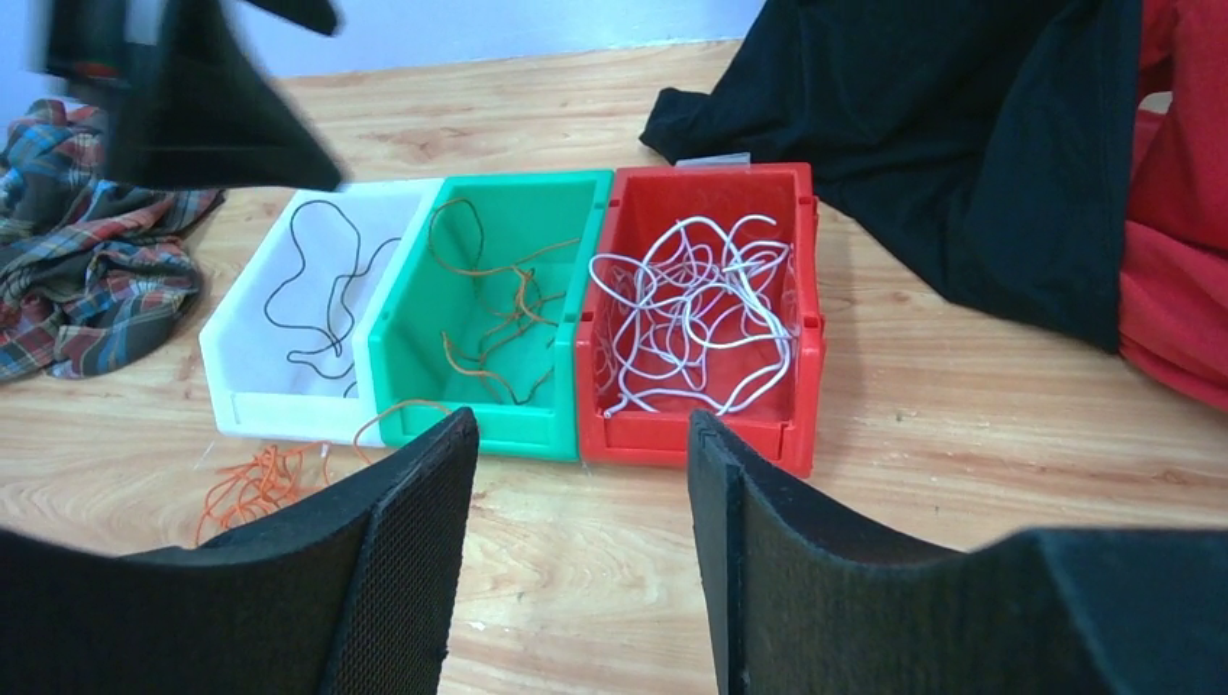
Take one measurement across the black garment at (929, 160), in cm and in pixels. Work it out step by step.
Physical size ~ 31.7 cm
Opposite edges: (640, 137), (1128, 176)
Size in pixels = sqrt((1128 - 640)**2 + (176 - 137)**2) = 490 px
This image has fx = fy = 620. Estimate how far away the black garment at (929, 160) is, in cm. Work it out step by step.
Depth = focal length * physical size / size in pixels = 620 * 31.7 / 490 = 40.1 cm
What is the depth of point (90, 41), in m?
0.193
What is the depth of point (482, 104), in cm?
62.9
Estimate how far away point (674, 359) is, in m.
0.367
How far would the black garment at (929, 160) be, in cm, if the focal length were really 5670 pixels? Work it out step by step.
Depth = focal length * physical size / size in pixels = 5670 * 31.7 / 490 = 366.8 cm
